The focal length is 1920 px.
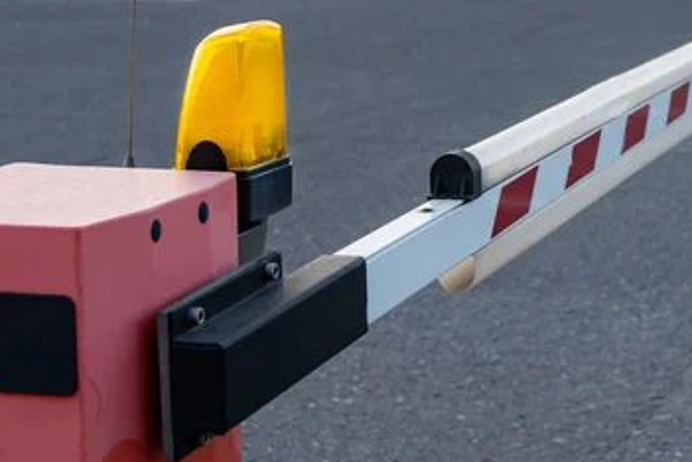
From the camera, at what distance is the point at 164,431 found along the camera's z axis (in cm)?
187

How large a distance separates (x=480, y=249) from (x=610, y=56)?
30.2 feet

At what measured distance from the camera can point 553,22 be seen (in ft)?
45.8

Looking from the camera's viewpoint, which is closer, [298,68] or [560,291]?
[560,291]

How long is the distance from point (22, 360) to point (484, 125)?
23.7 feet

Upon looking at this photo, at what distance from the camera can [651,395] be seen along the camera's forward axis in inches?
180

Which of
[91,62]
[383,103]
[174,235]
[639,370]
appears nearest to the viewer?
[174,235]

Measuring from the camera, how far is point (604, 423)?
437 cm

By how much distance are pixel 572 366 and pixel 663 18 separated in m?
9.81

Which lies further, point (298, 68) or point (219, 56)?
point (298, 68)

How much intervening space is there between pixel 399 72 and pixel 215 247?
29.5 ft

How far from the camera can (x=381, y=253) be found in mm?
2370

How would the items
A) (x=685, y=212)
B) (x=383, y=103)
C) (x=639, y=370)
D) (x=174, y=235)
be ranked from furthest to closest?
1. (x=383, y=103)
2. (x=685, y=212)
3. (x=639, y=370)
4. (x=174, y=235)

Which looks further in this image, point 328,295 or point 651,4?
point 651,4

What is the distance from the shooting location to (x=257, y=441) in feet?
13.9

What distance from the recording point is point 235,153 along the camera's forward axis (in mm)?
2047

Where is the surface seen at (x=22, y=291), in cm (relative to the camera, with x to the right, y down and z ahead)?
(-29, 5, 172)

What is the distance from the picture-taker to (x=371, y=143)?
27.2 ft

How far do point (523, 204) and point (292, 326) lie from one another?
1.04 m

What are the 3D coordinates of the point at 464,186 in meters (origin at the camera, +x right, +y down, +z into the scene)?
(0.17, -0.06, 2.70)

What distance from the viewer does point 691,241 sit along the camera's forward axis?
6366 mm

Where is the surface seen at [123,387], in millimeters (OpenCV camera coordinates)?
(-208, 146, 1806)

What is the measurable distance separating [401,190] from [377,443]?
3.01 metres
